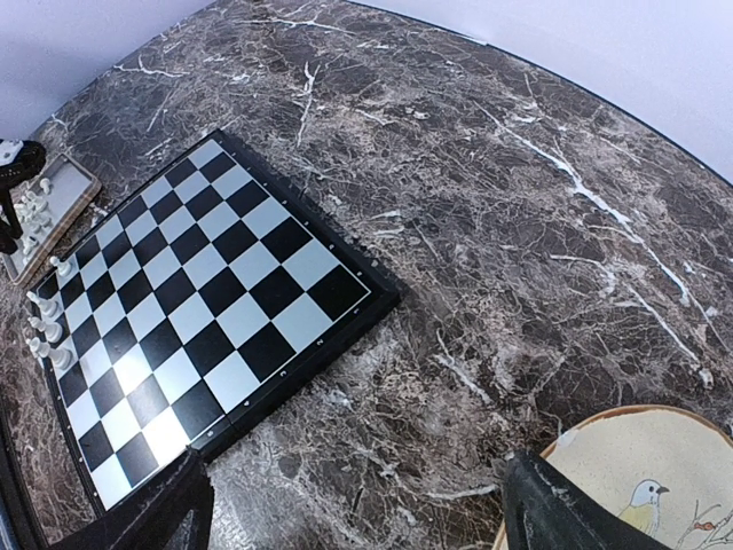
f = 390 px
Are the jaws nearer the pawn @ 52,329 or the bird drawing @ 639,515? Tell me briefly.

The nearer one: the bird drawing.

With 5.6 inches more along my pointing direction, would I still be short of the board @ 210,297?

Yes

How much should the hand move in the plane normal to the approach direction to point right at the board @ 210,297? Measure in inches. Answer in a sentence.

It's 4.4 inches to the left and 2.0 inches down in the gripper's frame.

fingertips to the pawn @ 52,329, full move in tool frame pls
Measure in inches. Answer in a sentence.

The hand-frame displacement from the fingertips to the pawn @ 52,329 is 11.1 inches to the left, 3.2 inches down and 6.8 inches forward.

